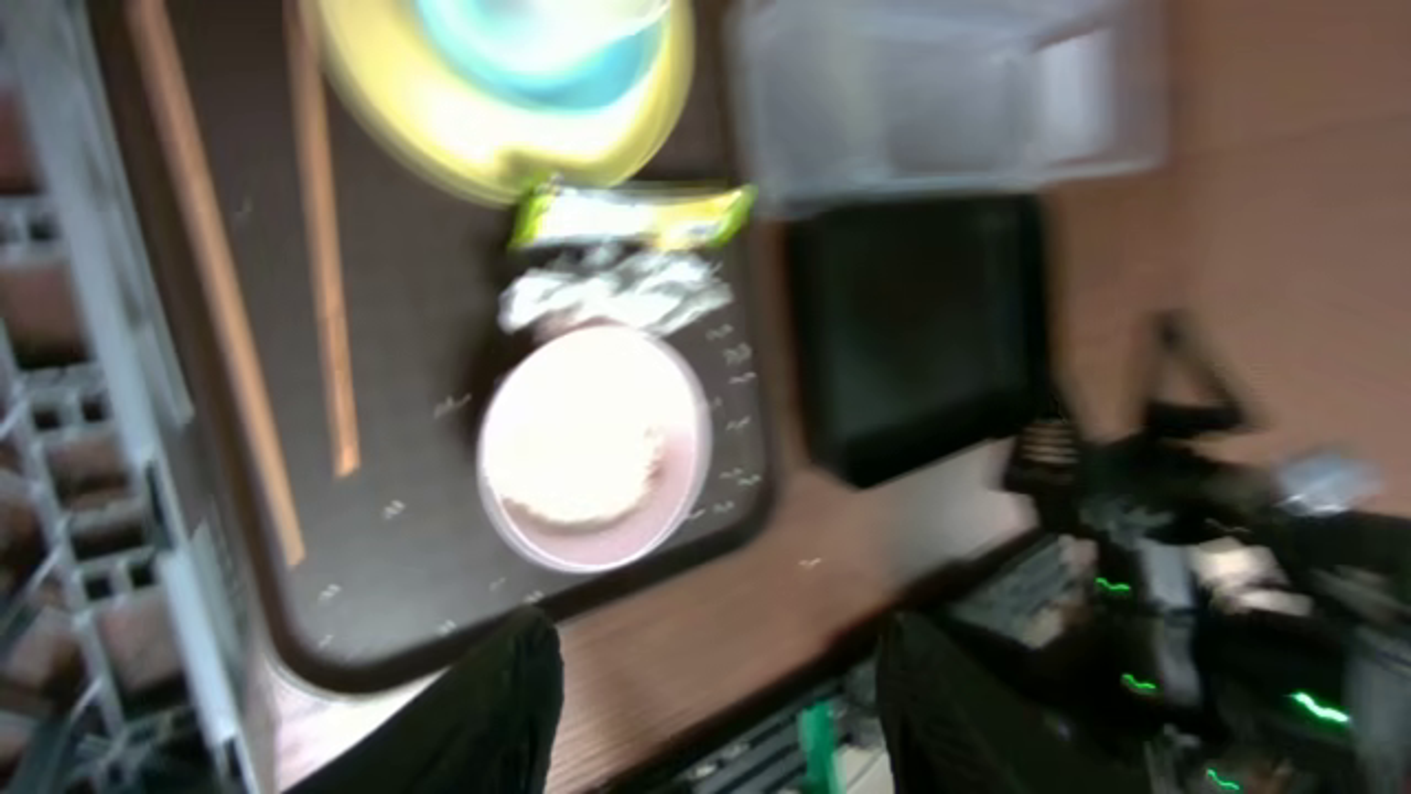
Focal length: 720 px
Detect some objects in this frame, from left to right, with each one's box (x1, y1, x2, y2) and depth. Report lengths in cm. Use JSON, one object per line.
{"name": "gray dish rack", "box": [0, 0, 269, 794], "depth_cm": 28.6}
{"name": "black tray", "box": [93, 0, 772, 693], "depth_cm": 34.9}
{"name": "yellow bowl", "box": [304, 0, 694, 205], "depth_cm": 34.3}
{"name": "blue bowl", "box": [417, 0, 668, 112], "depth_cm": 31.9}
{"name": "green snack packet", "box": [509, 183, 756, 251], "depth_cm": 38.9}
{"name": "clear plastic container", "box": [732, 0, 1166, 216], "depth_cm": 48.6}

